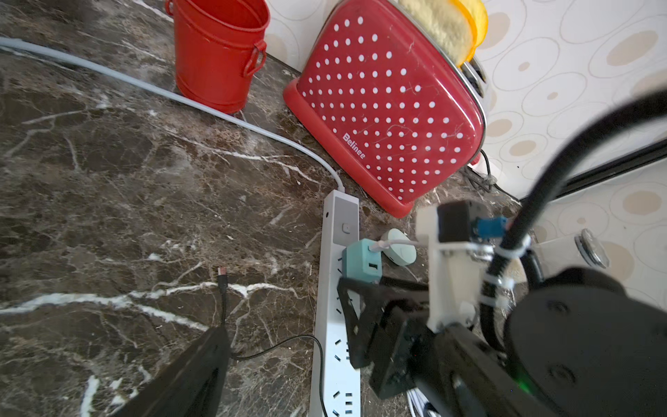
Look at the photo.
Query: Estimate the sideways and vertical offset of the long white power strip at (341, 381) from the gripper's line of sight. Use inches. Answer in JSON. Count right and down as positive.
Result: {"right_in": 0.4, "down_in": 6.3}
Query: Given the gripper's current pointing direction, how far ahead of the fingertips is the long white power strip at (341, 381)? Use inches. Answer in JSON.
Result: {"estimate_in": 2.8}
